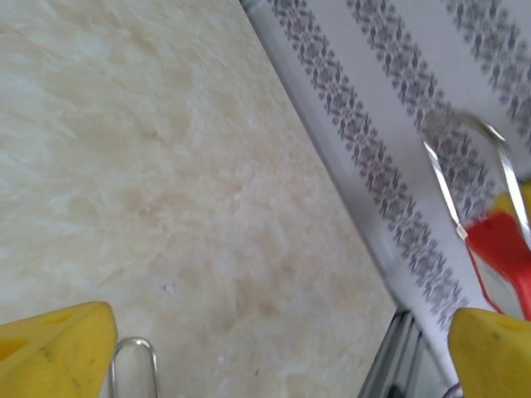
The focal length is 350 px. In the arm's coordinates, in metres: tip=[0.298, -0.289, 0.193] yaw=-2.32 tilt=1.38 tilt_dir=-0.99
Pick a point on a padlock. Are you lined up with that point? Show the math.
Padlock: pixel (522, 262)
Going straight down, the gripper lands: below the picture
Gap right in the picture ≈ 0.066 m
Gap up in the picture ≈ 0.029 m
Picture right, in the arm's axes = (cos(yaw), sin(yaw)) = (cos(-2.32), sin(-2.32)) = (-0.681, -0.732)
Picture up, in the arm's axes = (-sin(yaw), cos(yaw)) = (0.732, -0.681)
Move = gap right × picture right + gap up × picture up = 0.066 × (-0.681, -0.732) + 0.029 × (0.732, -0.681) = (-0.024, -0.068) m
Target = tip + move = (0.298, -0.289) + (-0.024, -0.068) = (0.274, -0.357) m
Length of the move = √((-0.024)² + (-0.068)²) = 0.072 m
Lined up (within 0.02 m)? 0.072 ≥ 0.02, so no
